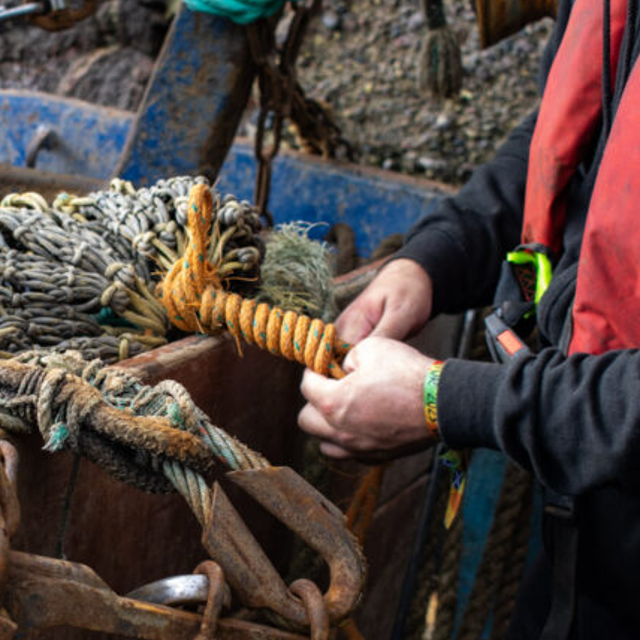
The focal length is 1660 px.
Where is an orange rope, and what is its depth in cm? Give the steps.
Position in the image: (240, 310)
Edge pixels: (180, 257), (340, 376)
Size in pixels = √((340 − 180)² + (376 − 257)²) = 199 px
Actual size ≈ 15.0 cm
Distance from the camera = focal length × actual size / size in pixels = 1660 × 15.0 / 199 = 125.1 cm
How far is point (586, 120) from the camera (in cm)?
130.1
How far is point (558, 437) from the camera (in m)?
1.114
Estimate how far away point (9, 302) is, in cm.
124.9
